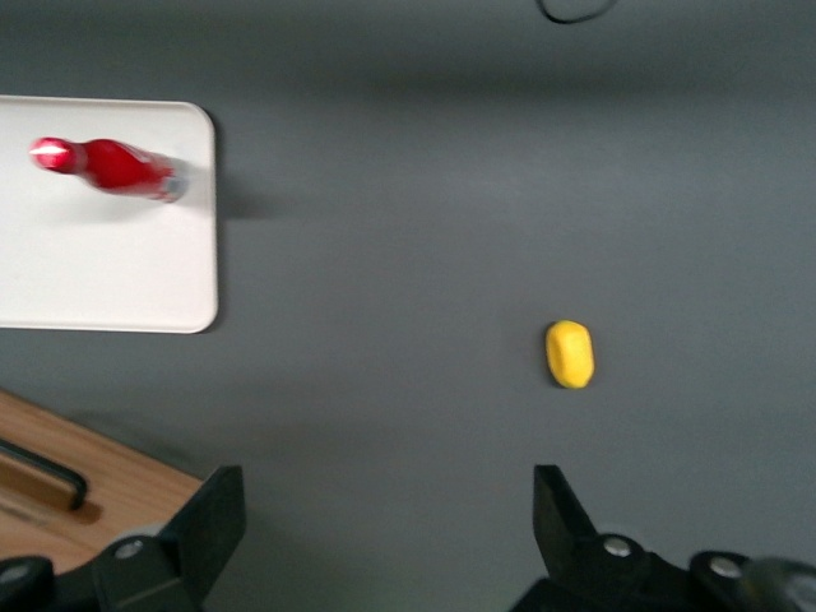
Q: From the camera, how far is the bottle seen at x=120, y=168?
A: roughly 44.9 cm
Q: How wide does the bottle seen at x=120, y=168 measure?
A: roughly 4.6 cm
